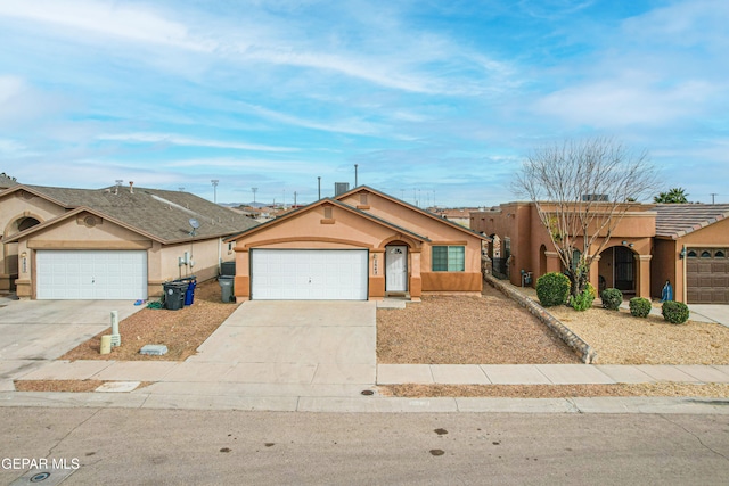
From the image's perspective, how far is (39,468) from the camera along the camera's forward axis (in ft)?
24.4

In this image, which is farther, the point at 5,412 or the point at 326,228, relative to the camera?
the point at 326,228

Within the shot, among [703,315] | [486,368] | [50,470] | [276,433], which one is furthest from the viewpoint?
[703,315]

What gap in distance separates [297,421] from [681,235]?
17652 millimetres

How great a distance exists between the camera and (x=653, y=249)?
861 inches

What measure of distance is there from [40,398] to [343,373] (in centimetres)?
623

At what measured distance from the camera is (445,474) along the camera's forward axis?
724 cm

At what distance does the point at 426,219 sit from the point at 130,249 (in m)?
12.0

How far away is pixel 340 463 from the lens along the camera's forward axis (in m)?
7.55

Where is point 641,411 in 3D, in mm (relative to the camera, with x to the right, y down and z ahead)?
(5254, 3193, 9773)

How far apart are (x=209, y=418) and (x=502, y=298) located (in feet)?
46.6

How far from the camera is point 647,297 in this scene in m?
20.9

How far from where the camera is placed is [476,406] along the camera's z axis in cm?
997

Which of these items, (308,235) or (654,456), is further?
(308,235)

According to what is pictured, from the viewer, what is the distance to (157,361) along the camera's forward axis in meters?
12.8

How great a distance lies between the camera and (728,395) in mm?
10539

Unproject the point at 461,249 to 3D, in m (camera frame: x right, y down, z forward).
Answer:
(4.11, 0.29, 21.75)

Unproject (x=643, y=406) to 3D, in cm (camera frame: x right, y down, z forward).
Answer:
(538, 317, 996)

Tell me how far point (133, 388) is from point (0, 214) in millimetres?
16267

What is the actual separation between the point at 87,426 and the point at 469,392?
724 cm

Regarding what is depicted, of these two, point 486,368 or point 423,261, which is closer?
point 486,368

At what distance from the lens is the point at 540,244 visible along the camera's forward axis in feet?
75.6

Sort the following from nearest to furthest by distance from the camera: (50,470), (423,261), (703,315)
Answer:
(50,470) → (703,315) → (423,261)
